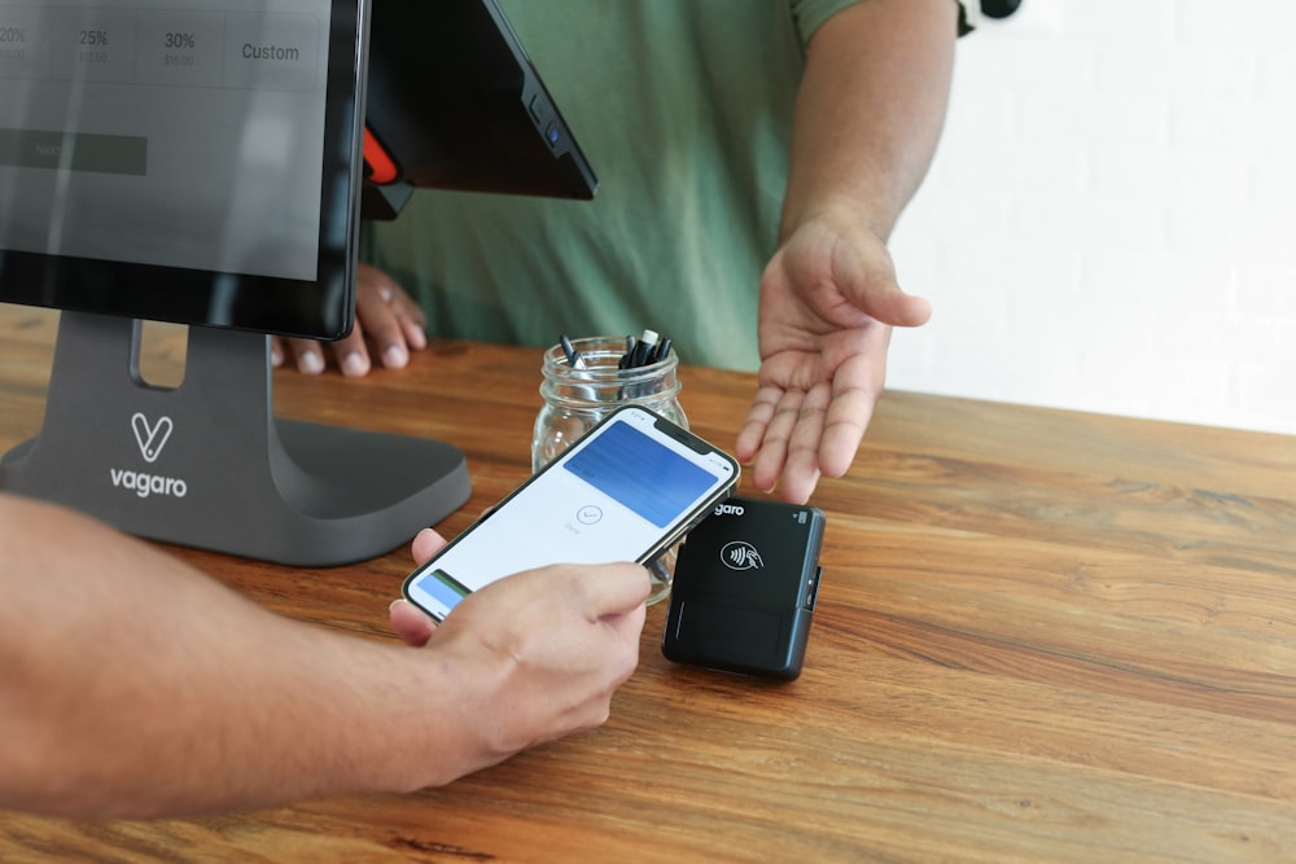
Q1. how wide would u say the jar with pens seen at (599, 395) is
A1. The jar with pens seen at (599, 395): about 2.9 inches.

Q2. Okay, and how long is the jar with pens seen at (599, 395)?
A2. I'd put the jar with pens seen at (599, 395) at 5.5 inches.

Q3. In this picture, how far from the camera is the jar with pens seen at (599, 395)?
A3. The jar with pens seen at (599, 395) sits about 36.6 inches away.

